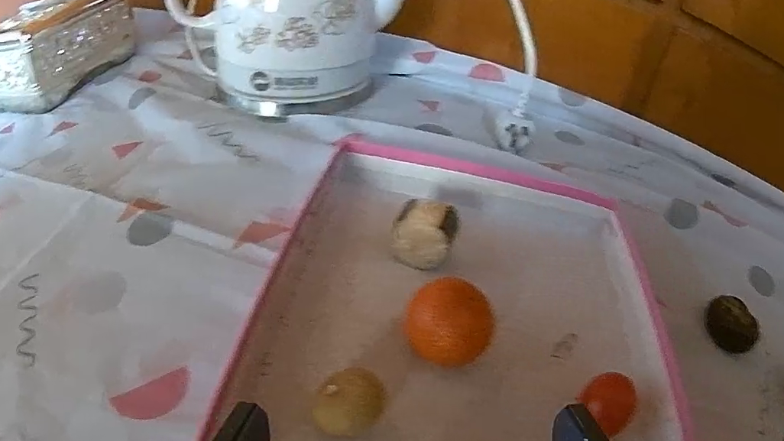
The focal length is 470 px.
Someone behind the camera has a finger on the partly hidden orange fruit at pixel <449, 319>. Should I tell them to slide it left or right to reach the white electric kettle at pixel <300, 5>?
left

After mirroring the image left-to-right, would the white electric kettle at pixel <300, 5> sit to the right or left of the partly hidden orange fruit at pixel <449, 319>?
right

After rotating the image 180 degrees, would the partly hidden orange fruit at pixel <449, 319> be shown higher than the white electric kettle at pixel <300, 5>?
yes

